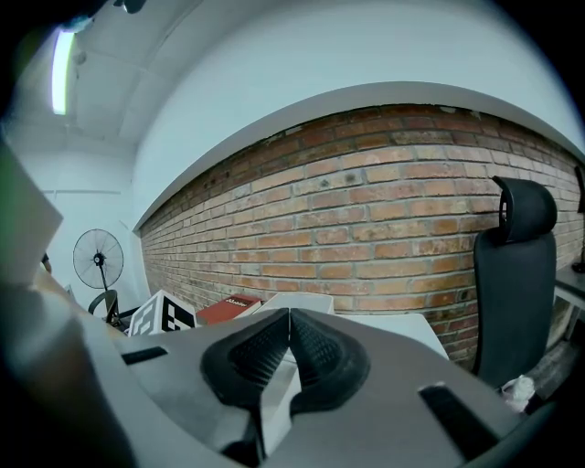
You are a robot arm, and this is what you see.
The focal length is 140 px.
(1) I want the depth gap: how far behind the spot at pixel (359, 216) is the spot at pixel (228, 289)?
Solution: around 25.5cm
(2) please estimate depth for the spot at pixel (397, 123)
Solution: around 30.3cm
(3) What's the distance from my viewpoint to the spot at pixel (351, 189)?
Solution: around 39.0cm
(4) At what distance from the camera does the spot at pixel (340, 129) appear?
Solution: around 37.9cm
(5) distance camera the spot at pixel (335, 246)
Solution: around 42.3cm
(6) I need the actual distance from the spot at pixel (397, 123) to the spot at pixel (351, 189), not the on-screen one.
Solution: around 27.9cm
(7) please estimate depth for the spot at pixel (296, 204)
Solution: around 46.6cm
